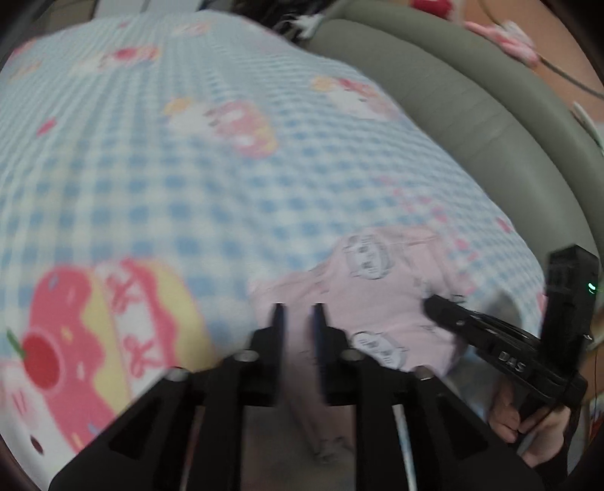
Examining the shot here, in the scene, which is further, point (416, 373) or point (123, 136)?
point (123, 136)

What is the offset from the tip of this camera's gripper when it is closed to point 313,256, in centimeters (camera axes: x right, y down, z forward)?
(1.4, -3.1, 6.1)

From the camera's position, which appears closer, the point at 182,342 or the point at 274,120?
the point at 182,342

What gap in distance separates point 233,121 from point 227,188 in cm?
12.5

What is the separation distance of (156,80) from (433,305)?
18.03 inches

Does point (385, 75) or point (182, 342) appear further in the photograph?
point (385, 75)

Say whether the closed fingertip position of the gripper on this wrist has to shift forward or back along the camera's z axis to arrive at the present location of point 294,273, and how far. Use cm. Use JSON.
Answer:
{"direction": "forward", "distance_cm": 4.2}

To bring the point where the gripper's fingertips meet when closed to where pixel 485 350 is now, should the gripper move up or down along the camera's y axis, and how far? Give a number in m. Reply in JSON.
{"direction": "down", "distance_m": 0.037}

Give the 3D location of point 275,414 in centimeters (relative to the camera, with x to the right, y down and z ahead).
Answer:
(-1.1, 8.7, 10.2)

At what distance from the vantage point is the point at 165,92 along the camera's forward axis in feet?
0.745

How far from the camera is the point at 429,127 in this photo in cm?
48.3

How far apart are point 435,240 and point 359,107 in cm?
27.5

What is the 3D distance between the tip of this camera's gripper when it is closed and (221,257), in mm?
59

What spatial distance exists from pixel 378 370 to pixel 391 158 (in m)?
0.307

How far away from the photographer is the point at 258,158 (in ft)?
0.759

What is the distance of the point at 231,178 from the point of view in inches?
7.72

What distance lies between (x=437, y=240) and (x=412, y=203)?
0.060 meters

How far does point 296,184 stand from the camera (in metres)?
0.232

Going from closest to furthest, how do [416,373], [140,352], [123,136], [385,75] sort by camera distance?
[416,373] < [140,352] < [123,136] < [385,75]

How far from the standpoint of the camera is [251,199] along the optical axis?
0.198 m

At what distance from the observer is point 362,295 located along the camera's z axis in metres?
0.172

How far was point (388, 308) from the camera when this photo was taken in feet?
0.553

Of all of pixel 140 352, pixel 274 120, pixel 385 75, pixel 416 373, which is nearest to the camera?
pixel 416 373

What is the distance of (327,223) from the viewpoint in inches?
8.60

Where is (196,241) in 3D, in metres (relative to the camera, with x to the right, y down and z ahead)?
(-0.065, -0.006, 0.142)

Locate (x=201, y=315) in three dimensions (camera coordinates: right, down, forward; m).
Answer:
(-0.052, 0.035, 0.117)

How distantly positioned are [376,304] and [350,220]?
0.093 m
